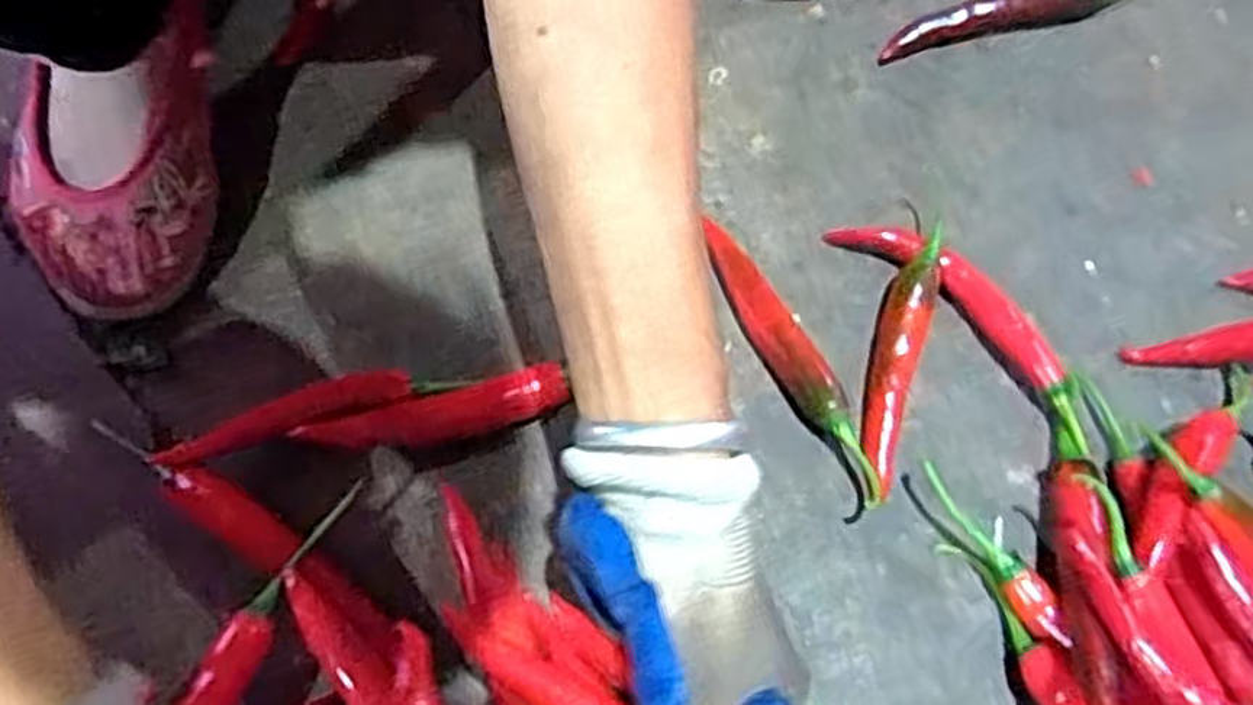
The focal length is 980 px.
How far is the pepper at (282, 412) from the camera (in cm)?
43.2
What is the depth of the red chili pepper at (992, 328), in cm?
43.9
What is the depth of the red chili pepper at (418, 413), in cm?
42.6
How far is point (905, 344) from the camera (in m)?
0.420
